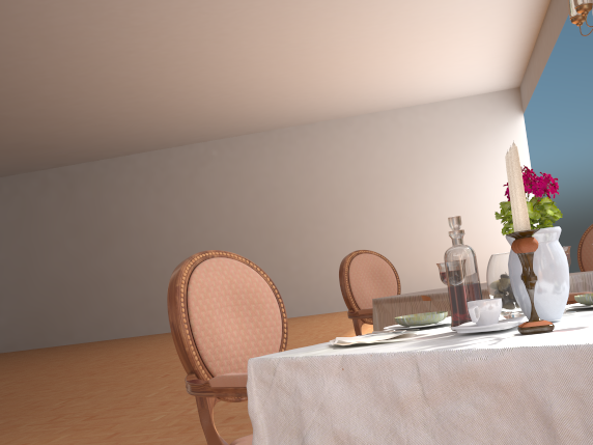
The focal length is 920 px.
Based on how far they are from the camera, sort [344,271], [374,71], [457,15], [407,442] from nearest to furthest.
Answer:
1. [407,442]
2. [344,271]
3. [457,15]
4. [374,71]

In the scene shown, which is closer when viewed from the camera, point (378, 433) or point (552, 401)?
point (552, 401)

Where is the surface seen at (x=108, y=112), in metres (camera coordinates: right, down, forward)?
(-3.17, -1.85, 15.39)

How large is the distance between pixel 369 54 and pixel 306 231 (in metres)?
6.14

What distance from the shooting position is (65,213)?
67.0 feet

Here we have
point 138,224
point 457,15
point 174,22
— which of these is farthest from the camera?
point 138,224

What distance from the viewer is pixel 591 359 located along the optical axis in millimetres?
1334

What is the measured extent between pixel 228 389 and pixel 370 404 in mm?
559

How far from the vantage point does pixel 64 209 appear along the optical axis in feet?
67.0

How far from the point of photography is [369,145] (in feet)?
63.3

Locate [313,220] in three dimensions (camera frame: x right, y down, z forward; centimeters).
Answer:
(35, -4, 1945)

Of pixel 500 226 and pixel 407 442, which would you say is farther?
pixel 500 226

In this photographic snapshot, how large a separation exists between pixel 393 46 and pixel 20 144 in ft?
24.6

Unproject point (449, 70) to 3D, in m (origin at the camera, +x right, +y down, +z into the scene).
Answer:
(2.60, -2.60, 16.09)

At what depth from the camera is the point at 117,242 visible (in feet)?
66.2

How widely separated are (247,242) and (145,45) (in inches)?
334

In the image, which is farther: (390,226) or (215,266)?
(390,226)

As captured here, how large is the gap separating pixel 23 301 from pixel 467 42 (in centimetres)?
1172

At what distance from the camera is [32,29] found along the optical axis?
10309mm

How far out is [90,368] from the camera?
1178 cm

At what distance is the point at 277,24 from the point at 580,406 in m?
10.7

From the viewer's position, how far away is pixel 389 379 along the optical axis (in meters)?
1.58

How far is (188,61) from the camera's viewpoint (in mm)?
12813
